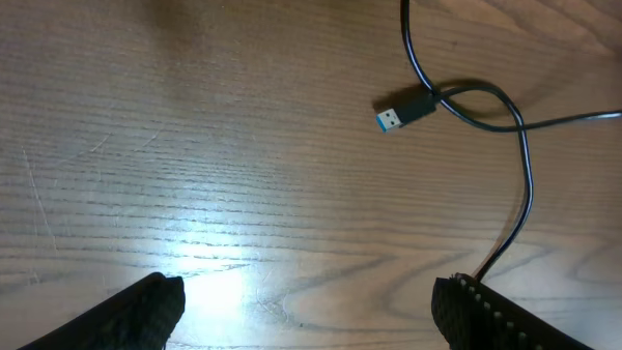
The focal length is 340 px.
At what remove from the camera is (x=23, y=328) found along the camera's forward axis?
0.198 metres

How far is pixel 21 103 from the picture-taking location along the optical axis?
16.1 cm

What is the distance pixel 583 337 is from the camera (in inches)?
16.60

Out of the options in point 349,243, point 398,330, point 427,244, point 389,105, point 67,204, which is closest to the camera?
point 67,204

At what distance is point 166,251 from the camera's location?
0.690 feet

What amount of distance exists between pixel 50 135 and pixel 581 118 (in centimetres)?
38.5

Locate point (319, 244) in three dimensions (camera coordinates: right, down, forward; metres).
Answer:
(0.006, 0.051, 0.245)

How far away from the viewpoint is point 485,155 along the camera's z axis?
0.267 metres

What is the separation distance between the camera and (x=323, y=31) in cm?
19.5

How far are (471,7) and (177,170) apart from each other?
0.699ft

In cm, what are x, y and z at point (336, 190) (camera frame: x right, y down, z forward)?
(1.8, 1.0, 23.4)

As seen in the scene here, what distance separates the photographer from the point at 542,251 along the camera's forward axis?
334 millimetres

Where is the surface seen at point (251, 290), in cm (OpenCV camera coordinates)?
(-4.3, 8.2, 24.0)

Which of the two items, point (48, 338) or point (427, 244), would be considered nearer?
point (48, 338)

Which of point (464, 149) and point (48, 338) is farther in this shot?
point (464, 149)

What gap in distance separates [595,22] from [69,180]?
0.378 meters

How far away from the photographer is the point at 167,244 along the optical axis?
0.686ft

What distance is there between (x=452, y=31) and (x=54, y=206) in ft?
0.859

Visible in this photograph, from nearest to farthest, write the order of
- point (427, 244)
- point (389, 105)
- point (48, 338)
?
point (48, 338)
point (389, 105)
point (427, 244)

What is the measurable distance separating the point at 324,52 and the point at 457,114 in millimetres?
110

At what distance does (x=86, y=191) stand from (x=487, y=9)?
0.273m

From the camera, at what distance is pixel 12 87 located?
15.8cm

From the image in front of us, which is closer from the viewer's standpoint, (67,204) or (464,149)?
(67,204)
